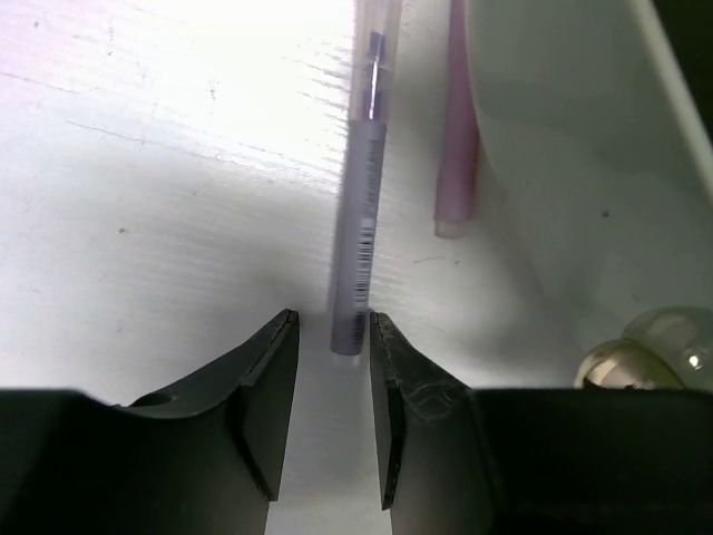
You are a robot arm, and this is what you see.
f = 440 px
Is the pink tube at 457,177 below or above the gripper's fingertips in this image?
The pink tube at 457,177 appears above the gripper's fingertips in the image.
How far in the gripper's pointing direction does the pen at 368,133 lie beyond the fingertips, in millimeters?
Roughly 43 millimeters ahead of the tips.
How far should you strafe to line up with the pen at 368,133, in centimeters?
I'd say 1.2 centimeters right.
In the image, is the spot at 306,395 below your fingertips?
Yes.
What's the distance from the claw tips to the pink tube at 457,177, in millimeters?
63 millimeters away.
